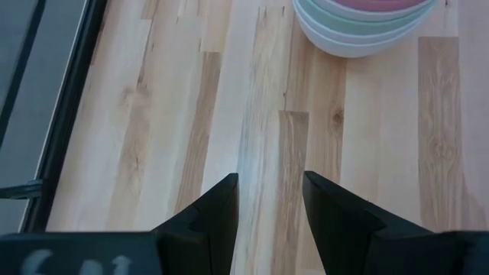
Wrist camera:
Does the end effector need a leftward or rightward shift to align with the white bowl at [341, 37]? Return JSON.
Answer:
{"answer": "right"}
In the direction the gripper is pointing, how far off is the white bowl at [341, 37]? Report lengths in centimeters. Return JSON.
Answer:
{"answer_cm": 18.2}
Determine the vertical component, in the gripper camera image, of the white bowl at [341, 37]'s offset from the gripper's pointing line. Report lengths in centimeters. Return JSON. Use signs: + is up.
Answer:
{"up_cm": 6.8}
